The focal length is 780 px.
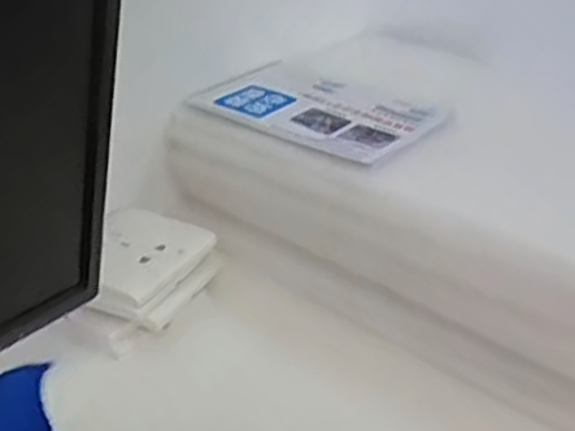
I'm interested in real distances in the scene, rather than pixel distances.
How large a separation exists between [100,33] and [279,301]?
267 mm

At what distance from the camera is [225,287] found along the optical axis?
55.5cm

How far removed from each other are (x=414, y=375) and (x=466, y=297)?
6.3 cm

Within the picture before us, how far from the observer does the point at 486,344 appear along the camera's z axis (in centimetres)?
47.1

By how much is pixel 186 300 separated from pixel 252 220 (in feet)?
0.276

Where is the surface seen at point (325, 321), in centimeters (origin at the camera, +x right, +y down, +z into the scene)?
(2.5, 7.1, 52.8)

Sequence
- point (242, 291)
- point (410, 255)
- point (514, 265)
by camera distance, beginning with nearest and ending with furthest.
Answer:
point (514, 265) < point (410, 255) < point (242, 291)

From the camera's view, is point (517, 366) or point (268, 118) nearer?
point (517, 366)

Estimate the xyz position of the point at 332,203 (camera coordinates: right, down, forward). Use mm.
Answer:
(30, -8, 515)

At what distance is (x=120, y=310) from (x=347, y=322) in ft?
0.489

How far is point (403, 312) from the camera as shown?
0.503 metres

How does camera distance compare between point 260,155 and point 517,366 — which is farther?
point 260,155

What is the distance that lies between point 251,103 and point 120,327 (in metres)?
0.196

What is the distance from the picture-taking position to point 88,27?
0.317m

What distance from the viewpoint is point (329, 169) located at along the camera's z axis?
0.510m

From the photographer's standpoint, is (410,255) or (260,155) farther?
(260,155)

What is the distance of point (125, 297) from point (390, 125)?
0.220m

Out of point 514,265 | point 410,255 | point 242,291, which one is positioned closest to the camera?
point 514,265

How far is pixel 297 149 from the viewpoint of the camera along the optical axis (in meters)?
0.526

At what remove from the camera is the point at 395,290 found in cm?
50.4

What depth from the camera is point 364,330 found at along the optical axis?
516 millimetres

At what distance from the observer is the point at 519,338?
0.457 metres

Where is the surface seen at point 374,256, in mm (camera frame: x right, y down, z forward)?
(56, 26, 506)
